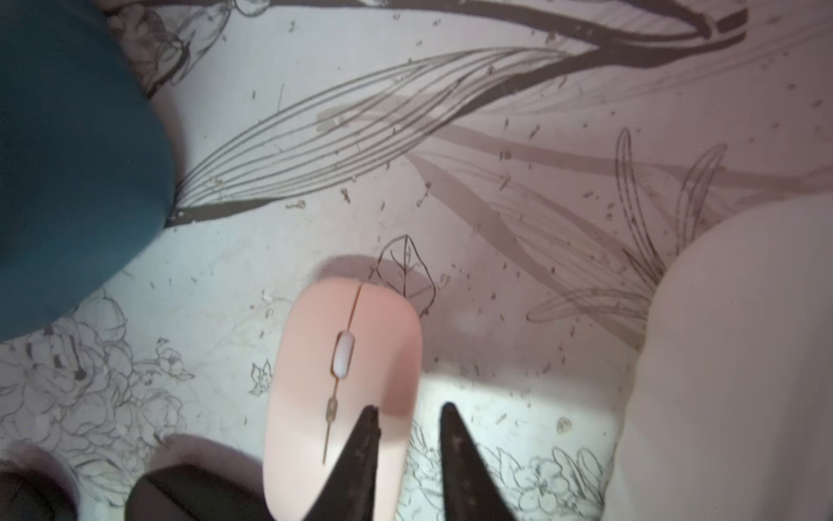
Q: What tool-frame translation puts the tip on the teal box at (68, 158)? Roughly is fine.
A: 11cm left, 7cm up, 4cm forward.
Q: Quick one: fingertip distance to the pale pink mouse at (342, 387)? Roughly is fine.
A: 3cm.
